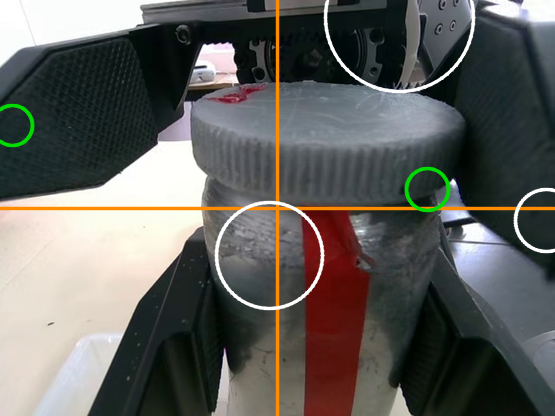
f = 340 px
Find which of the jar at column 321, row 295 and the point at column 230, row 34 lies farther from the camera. The point at column 230, row 34.
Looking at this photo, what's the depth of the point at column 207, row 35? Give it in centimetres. Roughly 10.2 cm.
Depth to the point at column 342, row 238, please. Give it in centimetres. Roughly 5.4 cm.
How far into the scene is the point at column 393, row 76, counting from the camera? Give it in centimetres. Roughly 11.2 cm.
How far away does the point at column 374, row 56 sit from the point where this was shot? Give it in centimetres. Roughly 10.8 cm.
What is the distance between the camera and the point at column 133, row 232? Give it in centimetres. Roughly 36.2 cm.
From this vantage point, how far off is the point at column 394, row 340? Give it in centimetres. Roughly 6.3 cm.
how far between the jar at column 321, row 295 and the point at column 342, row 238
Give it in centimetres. Roughly 1.1 cm.
